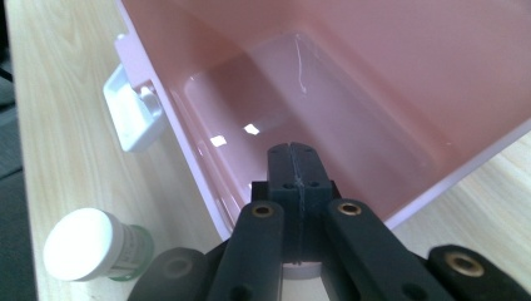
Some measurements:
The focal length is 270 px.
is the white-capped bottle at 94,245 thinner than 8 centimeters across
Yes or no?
Yes
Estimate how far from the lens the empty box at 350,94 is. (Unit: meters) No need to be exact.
In this image, the depth of the empty box at 350,94 is roughly 0.24 meters.
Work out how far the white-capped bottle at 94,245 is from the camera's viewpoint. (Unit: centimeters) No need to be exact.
The estimated depth of the white-capped bottle at 94,245 from the camera is 15 centimeters.
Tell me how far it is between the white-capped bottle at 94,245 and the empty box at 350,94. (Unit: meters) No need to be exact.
A straight line from the white-capped bottle at 94,245 to the empty box at 350,94 would be 0.22 meters long.
